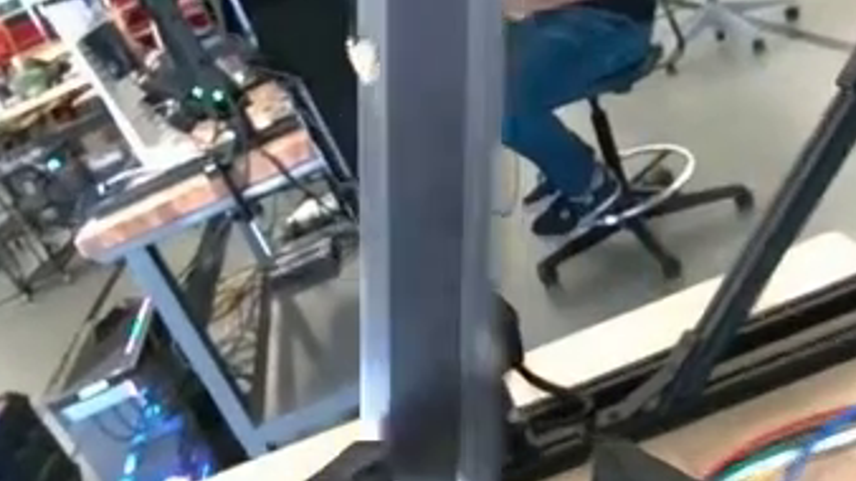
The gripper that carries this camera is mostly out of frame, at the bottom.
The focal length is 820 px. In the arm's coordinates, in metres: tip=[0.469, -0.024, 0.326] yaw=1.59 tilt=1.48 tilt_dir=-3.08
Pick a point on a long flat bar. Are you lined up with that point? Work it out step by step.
Long flat bar: pixel (434, 330)
Going straight down, the gripper lands at: (501, 478)
Offset right in the image ≈ -0.001 m
Offset up in the image ≈ 0.005 m
Image right, in the arm's axes = (cos(yaw), sin(yaw)) = (cos(1.59), sin(1.59)) = (-0.019, 1.000)
Image up, in the arm's axes = (-sin(yaw), cos(yaw)) = (-1.000, -0.019)
Move = offset right · image right + offset up · image up = -0.001 · (-0.019, 1.000) + 0.005 · (-1.000, -0.019) = (-0.005, -0.001) m
Target = tip + move = (0.469, -0.024) + (-0.005, -0.001) = (0.464, -0.025) m
Distance to move = √((-0.005)² + (-0.001)²) = 0.005 m
Lined up (within 0.02 m)? 0.005 < 0.02, so yes
